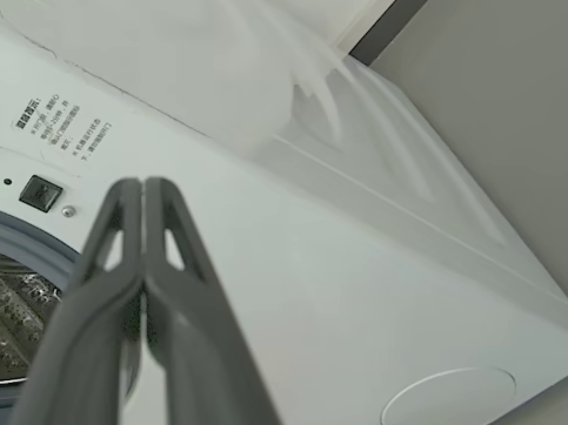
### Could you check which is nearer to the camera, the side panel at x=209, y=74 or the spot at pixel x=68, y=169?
The spot at pixel x=68, y=169

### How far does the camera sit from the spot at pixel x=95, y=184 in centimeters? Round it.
Roughly 34 cm

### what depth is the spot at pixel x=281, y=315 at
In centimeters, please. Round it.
Roughly 45 cm

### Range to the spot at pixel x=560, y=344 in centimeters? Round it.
Roughly 54 cm

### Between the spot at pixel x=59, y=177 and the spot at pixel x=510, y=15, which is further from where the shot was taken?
The spot at pixel x=510, y=15

